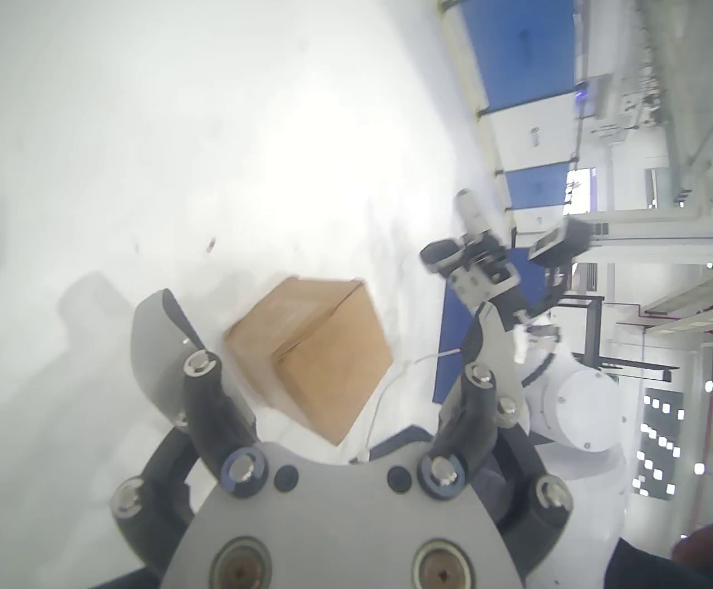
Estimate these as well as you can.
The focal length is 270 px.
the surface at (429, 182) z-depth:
50.5 cm
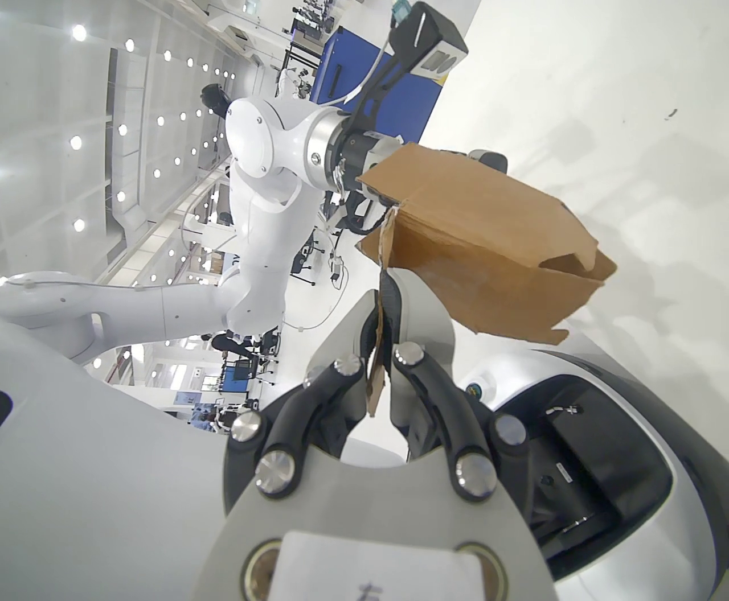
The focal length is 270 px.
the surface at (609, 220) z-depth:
26.4 cm
